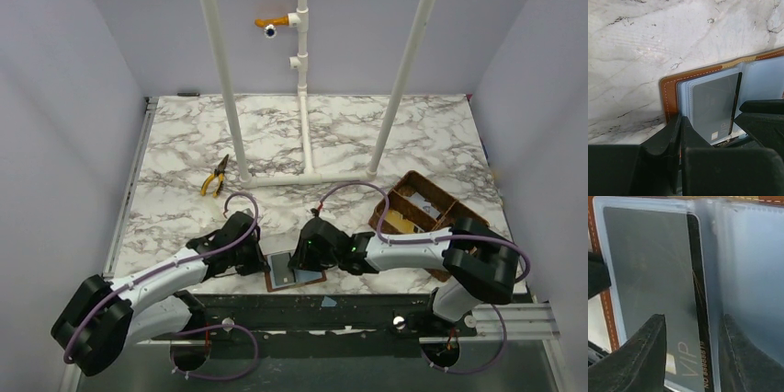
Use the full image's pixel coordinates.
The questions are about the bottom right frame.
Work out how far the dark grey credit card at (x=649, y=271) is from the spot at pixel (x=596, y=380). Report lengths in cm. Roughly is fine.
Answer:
9 centimetres
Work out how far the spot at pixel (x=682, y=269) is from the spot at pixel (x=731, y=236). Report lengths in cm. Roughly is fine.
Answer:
3 centimetres
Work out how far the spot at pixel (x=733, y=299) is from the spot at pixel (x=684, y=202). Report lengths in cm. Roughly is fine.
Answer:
4 centimetres
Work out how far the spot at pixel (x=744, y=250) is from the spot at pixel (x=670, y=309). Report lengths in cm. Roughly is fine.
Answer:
5 centimetres
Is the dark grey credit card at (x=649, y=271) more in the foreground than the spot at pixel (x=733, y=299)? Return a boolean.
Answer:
false
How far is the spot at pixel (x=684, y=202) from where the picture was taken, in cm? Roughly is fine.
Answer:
14 centimetres
